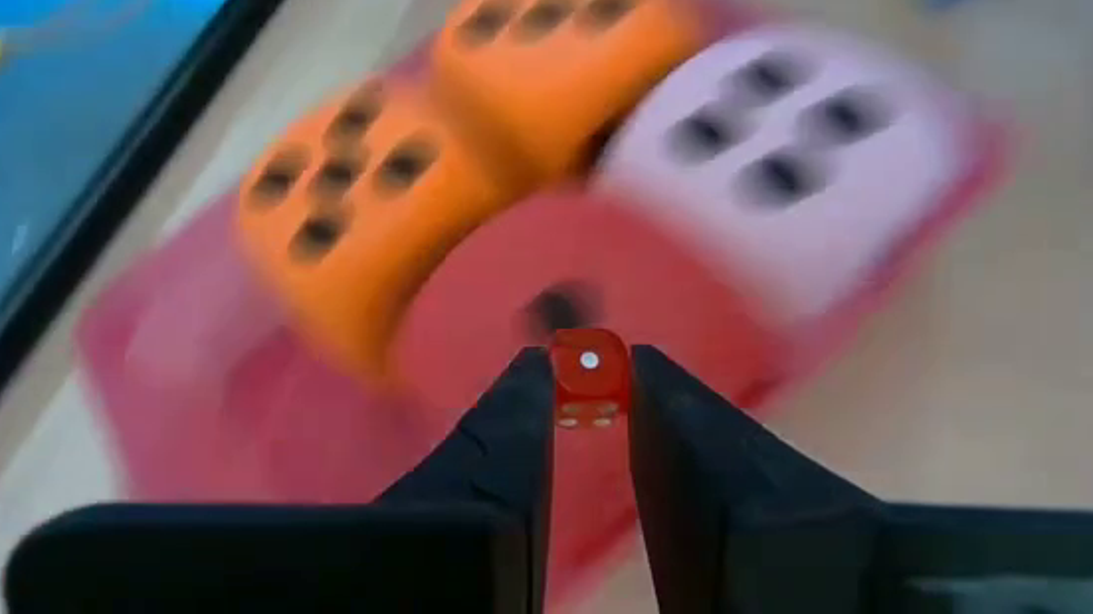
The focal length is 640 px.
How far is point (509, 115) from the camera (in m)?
0.219
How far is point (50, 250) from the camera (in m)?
0.337
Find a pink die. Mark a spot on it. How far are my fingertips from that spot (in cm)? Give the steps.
Where the fingertips would meet: at (573, 375), depth ~ 11.0 cm
Pink die: at (789, 151), depth ~ 18.5 cm
Forward = object depth - fingertip depth = 18.5 - 11.0 = 7.5 cm
Right of the fingertips ~ 6.9 cm
Down from the fingertips ~ -5.1 cm
Distance = sqrt(forward**2 + right**2 + down**2) = sqrt(7.5**2 + 6.9**2 + (-5.1)**2) = 11.4 cm
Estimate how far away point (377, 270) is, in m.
0.202
